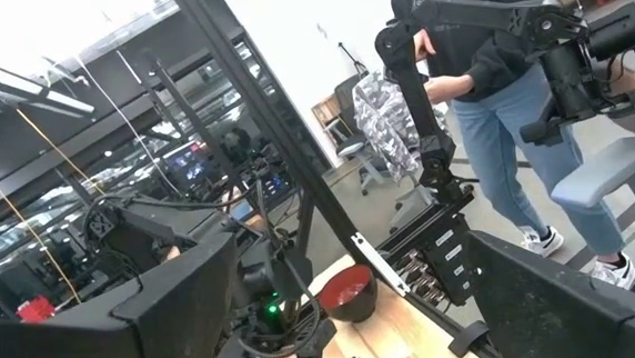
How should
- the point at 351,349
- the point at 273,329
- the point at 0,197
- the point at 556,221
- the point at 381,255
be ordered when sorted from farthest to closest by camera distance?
the point at 0,197 → the point at 556,221 → the point at 381,255 → the point at 351,349 → the point at 273,329

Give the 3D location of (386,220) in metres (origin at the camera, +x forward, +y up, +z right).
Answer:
(3.097, -0.361, 0.599)

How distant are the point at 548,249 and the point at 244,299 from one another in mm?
1704

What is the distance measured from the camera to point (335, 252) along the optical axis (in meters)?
3.195

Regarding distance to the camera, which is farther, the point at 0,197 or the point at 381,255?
the point at 0,197

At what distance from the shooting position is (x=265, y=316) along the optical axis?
45.7 centimetres

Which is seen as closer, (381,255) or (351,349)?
(351,349)

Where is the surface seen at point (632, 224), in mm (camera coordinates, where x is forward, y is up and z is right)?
(1536, -198, 1382)

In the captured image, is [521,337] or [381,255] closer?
[521,337]

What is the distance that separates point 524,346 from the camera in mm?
79

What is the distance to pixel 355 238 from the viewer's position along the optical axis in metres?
0.737

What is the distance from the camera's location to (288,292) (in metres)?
0.425

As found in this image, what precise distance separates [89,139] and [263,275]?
4626 millimetres

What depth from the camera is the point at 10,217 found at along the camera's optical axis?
4024 millimetres

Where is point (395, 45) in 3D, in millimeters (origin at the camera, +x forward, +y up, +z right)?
(656, 243, 143)

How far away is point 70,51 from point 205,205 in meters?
4.588

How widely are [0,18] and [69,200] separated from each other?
6.301 ft

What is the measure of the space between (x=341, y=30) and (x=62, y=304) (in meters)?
4.939

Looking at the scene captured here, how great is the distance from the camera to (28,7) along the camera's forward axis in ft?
11.042

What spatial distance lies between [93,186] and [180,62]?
71.50 inches

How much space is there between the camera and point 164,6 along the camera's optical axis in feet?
14.557

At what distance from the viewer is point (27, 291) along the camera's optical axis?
4.075m

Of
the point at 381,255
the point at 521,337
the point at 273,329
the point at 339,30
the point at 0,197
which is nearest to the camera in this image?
the point at 521,337
